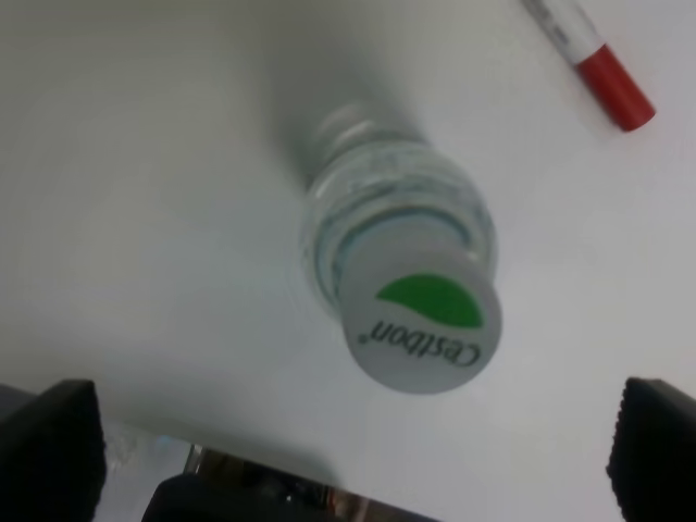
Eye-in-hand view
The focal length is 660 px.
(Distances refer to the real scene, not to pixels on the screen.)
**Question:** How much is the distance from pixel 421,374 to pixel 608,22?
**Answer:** 22.1 centimetres

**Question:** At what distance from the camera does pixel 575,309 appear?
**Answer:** 31.7 centimetres

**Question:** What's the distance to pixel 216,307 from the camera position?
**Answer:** 31.4 centimetres

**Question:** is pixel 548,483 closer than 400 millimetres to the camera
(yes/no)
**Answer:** Yes

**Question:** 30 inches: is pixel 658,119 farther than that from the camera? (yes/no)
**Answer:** No

